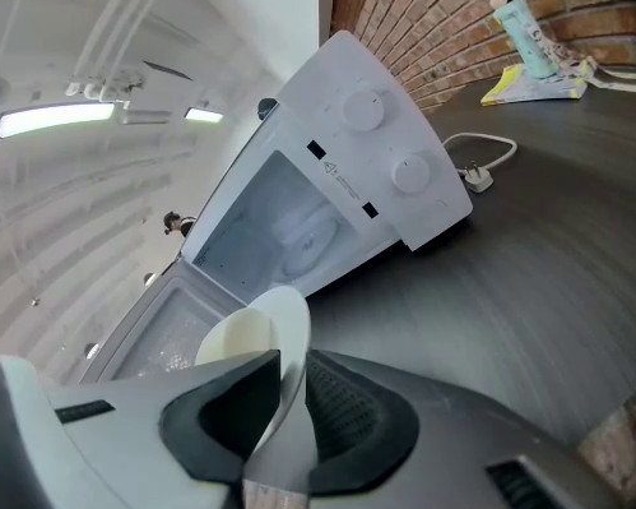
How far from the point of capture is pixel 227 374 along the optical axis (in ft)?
0.217

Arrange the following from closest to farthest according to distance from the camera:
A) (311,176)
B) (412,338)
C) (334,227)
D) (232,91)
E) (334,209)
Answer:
1. (412,338)
2. (311,176)
3. (334,227)
4. (334,209)
5. (232,91)

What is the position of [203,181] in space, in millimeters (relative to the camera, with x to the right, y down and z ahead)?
(-2910, -1896, 4231)

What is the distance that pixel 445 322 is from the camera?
17.1 cm

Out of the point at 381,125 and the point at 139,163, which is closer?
the point at 381,125

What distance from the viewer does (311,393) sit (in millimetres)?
96

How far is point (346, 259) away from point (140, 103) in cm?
281.1

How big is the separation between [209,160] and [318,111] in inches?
204.14

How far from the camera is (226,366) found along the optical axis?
2.88 inches

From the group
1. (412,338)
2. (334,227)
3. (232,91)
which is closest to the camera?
(412,338)

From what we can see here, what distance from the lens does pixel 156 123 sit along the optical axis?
1.733 metres

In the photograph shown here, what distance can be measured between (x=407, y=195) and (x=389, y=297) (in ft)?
0.418

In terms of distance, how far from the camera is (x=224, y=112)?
3.467 metres

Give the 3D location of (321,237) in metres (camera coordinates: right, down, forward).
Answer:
(0.009, -0.036, 0.419)

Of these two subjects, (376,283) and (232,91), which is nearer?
(376,283)

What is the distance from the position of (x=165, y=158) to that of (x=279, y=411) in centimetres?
506.9

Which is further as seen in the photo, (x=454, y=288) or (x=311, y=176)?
(x=311, y=176)

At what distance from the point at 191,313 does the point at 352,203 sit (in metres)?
0.336

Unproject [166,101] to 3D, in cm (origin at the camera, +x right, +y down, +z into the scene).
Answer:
(-190.7, -202.9, 163.4)

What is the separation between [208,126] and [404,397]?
17.655 ft

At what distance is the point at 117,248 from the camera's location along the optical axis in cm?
316.4

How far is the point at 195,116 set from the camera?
96.24 inches

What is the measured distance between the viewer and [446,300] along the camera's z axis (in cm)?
18.5
